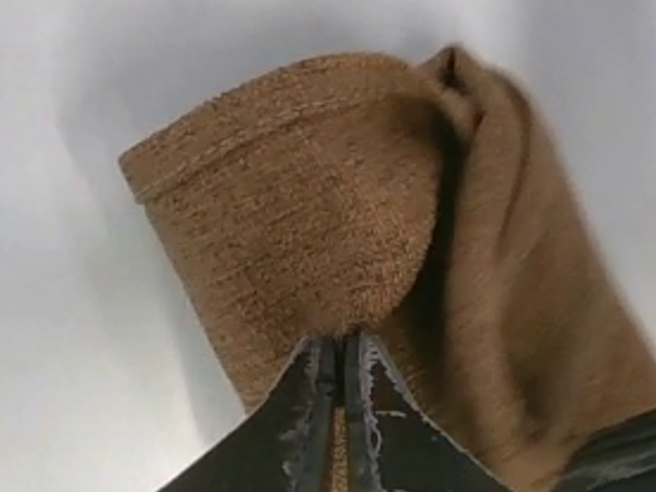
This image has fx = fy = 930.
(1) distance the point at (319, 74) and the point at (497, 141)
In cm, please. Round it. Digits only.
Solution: 4
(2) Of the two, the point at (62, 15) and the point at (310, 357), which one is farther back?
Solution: point at (62, 15)
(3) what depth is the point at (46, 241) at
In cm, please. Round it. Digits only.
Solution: 17
